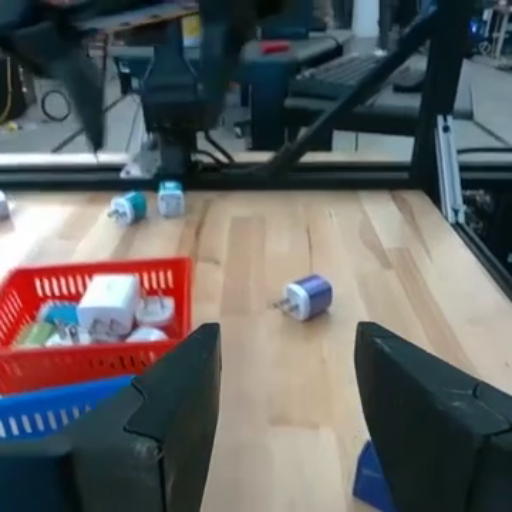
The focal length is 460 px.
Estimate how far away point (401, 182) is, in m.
0.68
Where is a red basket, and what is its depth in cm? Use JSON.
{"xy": [19, 370], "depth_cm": 31.5}
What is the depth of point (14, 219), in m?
0.61
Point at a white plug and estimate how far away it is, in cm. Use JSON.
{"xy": [107, 306], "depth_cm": 34.6}
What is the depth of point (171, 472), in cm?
6.3
